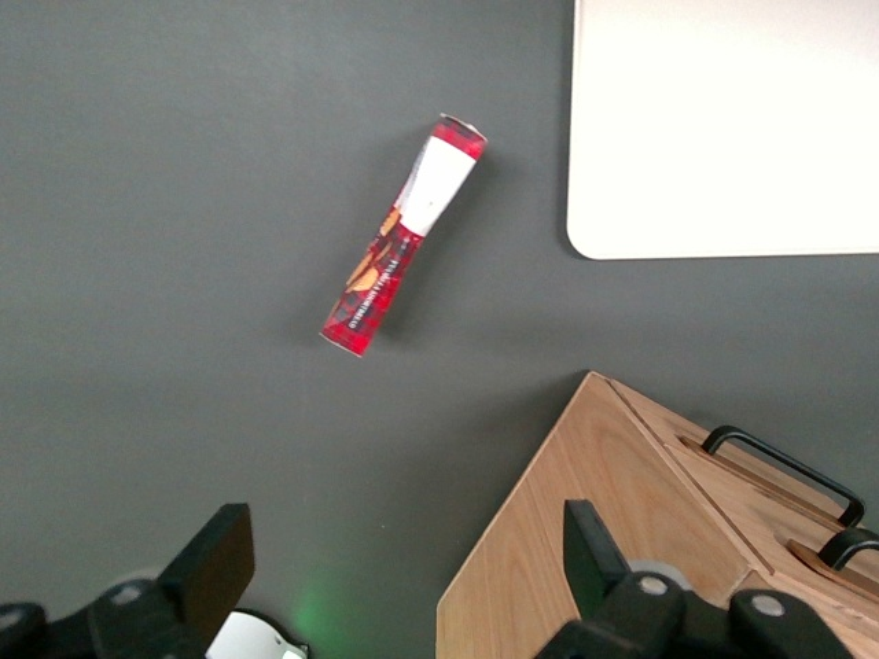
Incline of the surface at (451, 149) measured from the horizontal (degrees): 8
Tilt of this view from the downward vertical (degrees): 16
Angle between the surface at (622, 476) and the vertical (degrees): 0
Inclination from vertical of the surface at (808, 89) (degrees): 89
